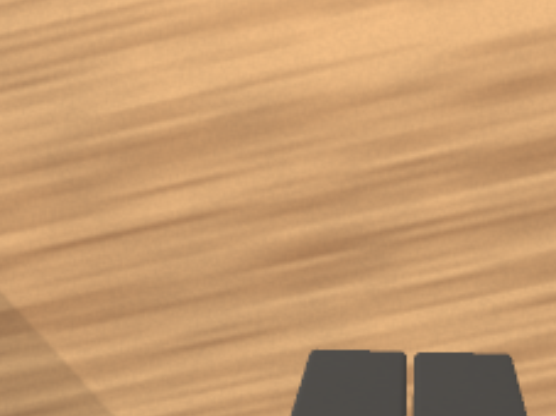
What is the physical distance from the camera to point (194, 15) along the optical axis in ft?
0.780

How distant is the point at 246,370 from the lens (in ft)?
0.841

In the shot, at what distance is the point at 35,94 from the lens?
9.66 inches

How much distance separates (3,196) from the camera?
9.91 inches

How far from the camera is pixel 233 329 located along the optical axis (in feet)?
0.834

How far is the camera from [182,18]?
0.238 metres
